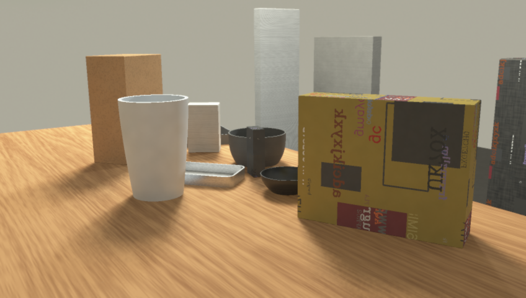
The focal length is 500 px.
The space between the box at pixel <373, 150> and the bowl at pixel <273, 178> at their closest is 40 millimeters.
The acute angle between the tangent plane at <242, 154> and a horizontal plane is 76°.
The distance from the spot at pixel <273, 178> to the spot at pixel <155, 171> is 186 millimeters.
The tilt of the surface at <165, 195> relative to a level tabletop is 83°.
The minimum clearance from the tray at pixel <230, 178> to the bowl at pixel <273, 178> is 45 millimeters.
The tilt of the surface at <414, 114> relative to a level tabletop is 90°.
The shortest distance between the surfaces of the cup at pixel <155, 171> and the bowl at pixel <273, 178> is 110 millimeters.
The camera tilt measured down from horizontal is 12°.
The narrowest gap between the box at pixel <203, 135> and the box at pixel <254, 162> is 168 millimeters.
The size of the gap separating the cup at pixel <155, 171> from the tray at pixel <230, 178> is 15 millimeters.
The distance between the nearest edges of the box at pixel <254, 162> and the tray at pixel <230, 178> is 11 millimeters.
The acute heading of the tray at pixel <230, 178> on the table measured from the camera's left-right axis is 17°.
